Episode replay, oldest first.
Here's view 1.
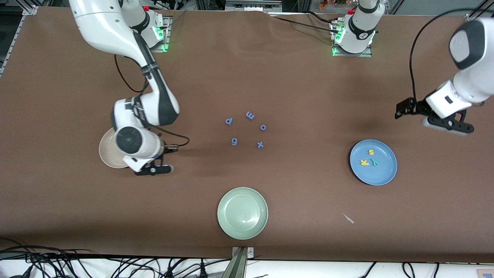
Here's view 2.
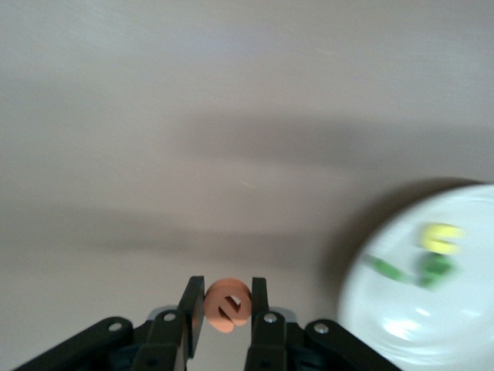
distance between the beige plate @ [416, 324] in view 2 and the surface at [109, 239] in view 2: 11 inches
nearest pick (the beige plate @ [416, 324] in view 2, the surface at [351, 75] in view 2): The surface at [351, 75] in view 2
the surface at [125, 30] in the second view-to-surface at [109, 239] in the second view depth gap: 2 inches
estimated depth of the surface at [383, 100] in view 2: 8 inches
